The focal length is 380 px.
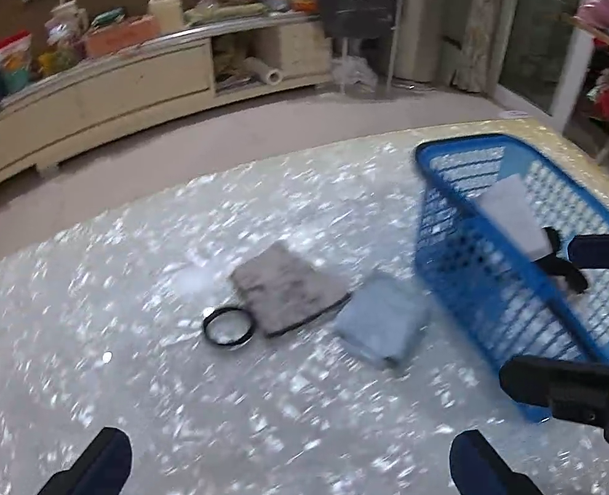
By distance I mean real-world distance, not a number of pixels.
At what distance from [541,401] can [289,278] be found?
0.277 m

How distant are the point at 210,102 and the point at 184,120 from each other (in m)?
0.140

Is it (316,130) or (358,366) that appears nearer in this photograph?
(358,366)

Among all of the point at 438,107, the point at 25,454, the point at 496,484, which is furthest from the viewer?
the point at 438,107

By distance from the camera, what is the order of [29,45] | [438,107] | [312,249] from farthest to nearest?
1. [438,107]
2. [29,45]
3. [312,249]

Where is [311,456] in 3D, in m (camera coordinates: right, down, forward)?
(0.007, 0.158, 0.256)

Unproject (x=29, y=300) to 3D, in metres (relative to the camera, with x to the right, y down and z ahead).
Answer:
(-0.323, 0.046, 0.355)

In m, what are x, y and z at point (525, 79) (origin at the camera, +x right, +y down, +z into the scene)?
(1.376, -1.131, 1.919)

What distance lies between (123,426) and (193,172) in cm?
112.2

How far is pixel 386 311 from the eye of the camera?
348 mm

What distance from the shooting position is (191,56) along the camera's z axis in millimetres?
1368

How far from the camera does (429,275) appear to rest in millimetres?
367

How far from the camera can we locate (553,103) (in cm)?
168.4

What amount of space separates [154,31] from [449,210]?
142.5 cm

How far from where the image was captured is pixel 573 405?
0.098m

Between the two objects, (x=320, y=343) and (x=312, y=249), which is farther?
(x=312, y=249)

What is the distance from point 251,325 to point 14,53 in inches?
58.05

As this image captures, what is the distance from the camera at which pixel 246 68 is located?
1699 millimetres

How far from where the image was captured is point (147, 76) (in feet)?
4.338

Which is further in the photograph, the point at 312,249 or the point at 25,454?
the point at 312,249

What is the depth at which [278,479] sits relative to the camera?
242mm

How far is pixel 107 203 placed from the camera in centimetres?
116.9

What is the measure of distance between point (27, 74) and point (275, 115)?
1064 mm
